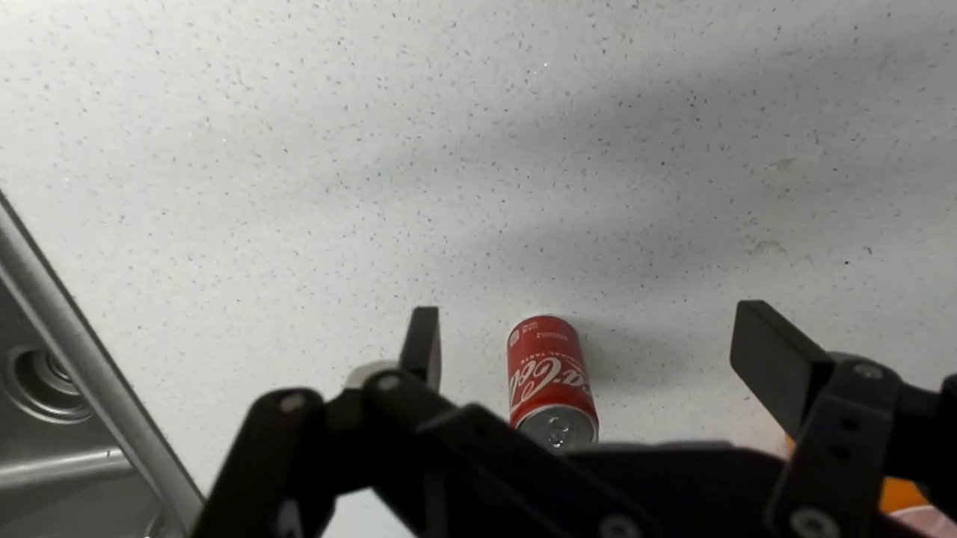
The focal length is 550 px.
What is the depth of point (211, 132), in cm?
36.4
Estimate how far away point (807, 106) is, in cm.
35.0
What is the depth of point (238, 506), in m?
0.080
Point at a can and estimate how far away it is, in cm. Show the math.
Location: (549, 366)
Opposite edges: (509, 392), (587, 374)
Size in the image = √((587 - 509)² + (392 - 374)²) = 80 px
Actual size ≈ 5.4 cm
Depth = focal length × actual size / size in the image = 550 × 5.4 / 80 = 37.1 cm
